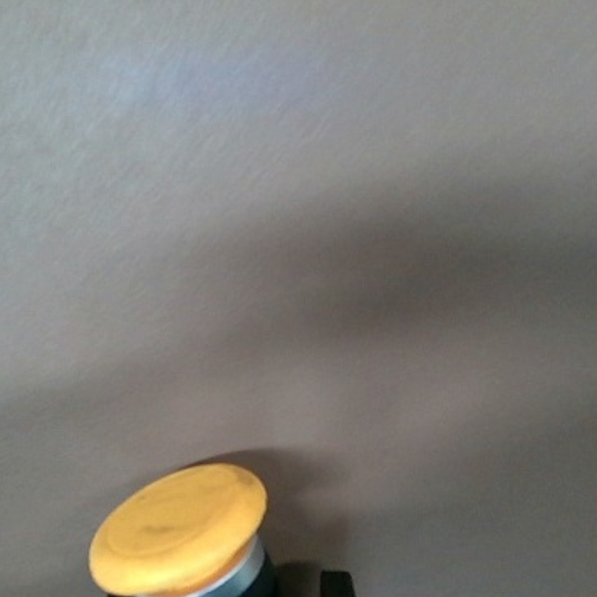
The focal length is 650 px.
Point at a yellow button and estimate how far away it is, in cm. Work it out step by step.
Location: (171, 539)
Edge pixels: (95, 576), (264, 491)
Apparent size = √((264 - 95)² + (576 - 491)²) = 189 px
Physical size ≈ 3.9 cm
Depth = focal length × physical size / apparent size = 650 × 3.9 / 189 = 13.4 cm
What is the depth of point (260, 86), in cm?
13.4
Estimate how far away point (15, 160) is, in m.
0.141
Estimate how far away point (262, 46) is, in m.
0.132
